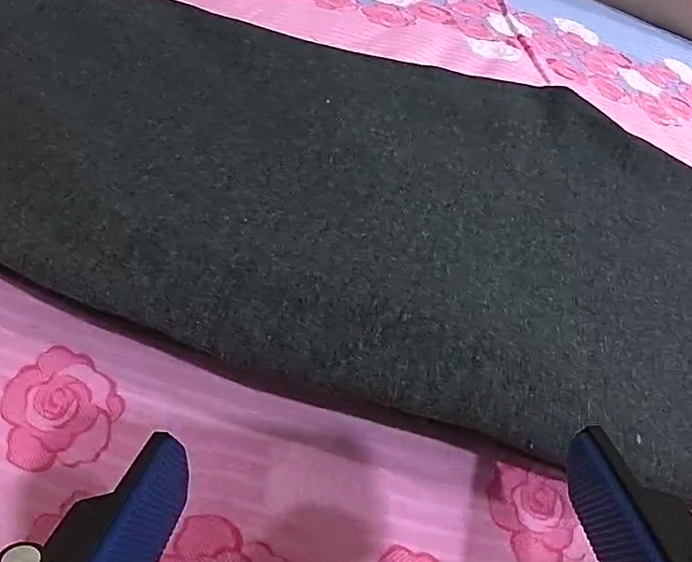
Estimate, in the real 3D scene, the distance from the point at 600,352 to the point at 9,468. Measure in centimeters. Answer: 18.5 cm
How far away from the viewer does the point at 185,161 sit? Measure in centimeters. Answer: 19.1 cm
Say whether the point at 81,419 sits closer to the lens than the point at 676,0 does. (Y/N) Answer: Y
Estimate the camera's range to the point at 9,468. Measure in centimeters. Answer: 13.1 cm
What is the distance between the point at 185,161 and the point at 46,210, measured point to point? Measure in centimeters. Answer: 5.2 cm
Quick check: how far is the point at 676,0 from the point at 338,443? Measure in centimeters. Answer: 51.1 cm
